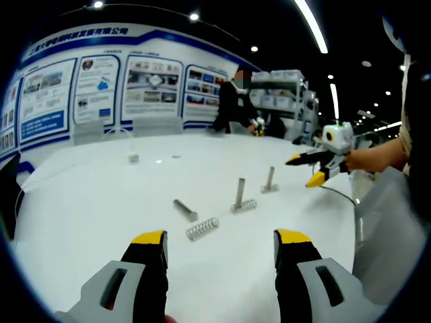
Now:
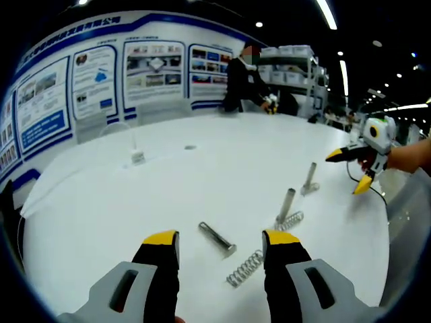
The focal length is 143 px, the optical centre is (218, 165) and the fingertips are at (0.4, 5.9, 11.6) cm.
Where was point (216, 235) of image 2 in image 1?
[184, 206]
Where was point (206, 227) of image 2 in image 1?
[178, 202]
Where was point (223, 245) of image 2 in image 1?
[188, 212]
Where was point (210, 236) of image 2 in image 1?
[180, 209]
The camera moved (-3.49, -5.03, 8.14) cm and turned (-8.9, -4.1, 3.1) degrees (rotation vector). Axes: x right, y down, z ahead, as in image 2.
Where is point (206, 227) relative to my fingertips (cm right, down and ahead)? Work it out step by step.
Match in image 1: (178, 202)
Lens distortion: small
Without the rotation = (178, 202) rotated by (8.9, 4.1, -3.1) degrees = (191, 180)
Shift in y = 180 − 227 = -47 px
Pixels from centre = 180 − 165 = 15 px
Depth = (focal length × move down − pixels from centre × move ahead) ÷ shift = (143 × (-5.03) − 15 × 8.14) ÷ (-47) = (-719.29 − 122.1) ÷ (-47) = -841.39 ÷ (-47) = 17.9 cm
Right of the camera ≈ -1.5 cm
Down from the camera ≈ 8.4 cm
From the fingertips = (right, down, depth) − fingertips = (-1.5, 8.4, 17.9) − (0.4, 5.9, 11.6) = (-1.9, 2.5, 6.3) cm
Between the fingers? no
